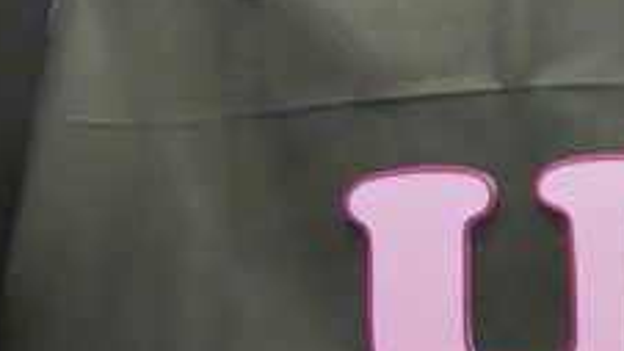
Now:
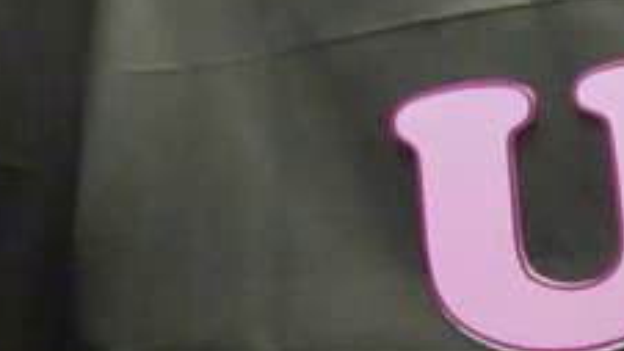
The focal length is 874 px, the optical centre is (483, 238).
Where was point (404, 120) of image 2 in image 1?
[358, 199]
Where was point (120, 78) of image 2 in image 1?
[66, 126]
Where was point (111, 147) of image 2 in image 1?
[51, 197]
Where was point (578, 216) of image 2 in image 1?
[531, 312]
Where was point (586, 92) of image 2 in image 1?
[549, 186]
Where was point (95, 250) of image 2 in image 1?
[24, 302]
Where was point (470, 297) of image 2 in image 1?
out of view
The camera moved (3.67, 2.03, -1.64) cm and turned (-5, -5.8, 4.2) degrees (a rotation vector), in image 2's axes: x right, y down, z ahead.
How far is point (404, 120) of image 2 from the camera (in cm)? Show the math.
Match in image 1: (358, 199)
Lens distortion: too large to triangulate
Depth ~ 84.9 cm
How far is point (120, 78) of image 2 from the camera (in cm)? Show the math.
Match in image 1: (66, 126)
Lens distortion: too large to triangulate
Depth ~ 99.8 cm
